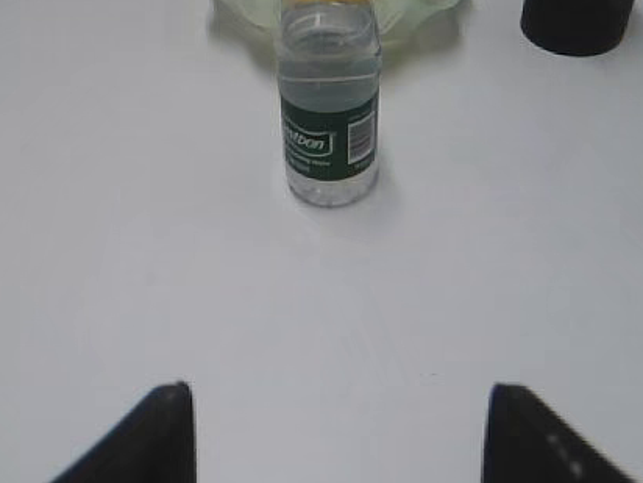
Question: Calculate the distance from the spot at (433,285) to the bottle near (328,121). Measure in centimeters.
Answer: 11.0 cm

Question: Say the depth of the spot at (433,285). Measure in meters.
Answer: 0.437 m

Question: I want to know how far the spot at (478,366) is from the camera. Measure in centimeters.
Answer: 40.2 cm

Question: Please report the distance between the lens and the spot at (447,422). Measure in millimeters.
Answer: 381 mm

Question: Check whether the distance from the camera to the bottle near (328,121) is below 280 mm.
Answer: no

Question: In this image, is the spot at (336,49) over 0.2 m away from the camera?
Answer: yes

